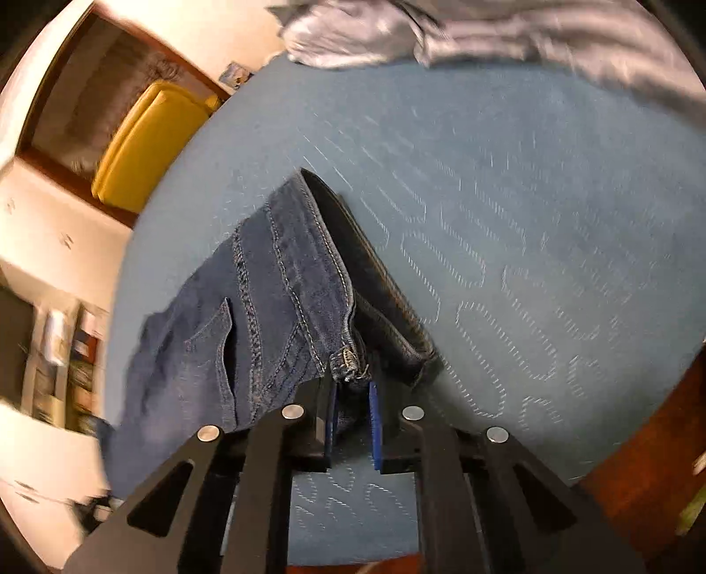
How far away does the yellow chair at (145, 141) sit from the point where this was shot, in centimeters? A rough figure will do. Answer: Its depth is about 99 centimeters.
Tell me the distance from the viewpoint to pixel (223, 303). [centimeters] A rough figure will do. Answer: Approximately 23 centimeters.
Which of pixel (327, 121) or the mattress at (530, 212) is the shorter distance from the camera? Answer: The mattress at (530, 212) is closer to the camera.
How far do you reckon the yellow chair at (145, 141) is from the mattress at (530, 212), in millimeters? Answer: Just about 1729 millimeters.
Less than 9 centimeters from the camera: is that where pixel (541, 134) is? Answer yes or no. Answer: No
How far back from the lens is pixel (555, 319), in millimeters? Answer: 118 millimeters from the camera.
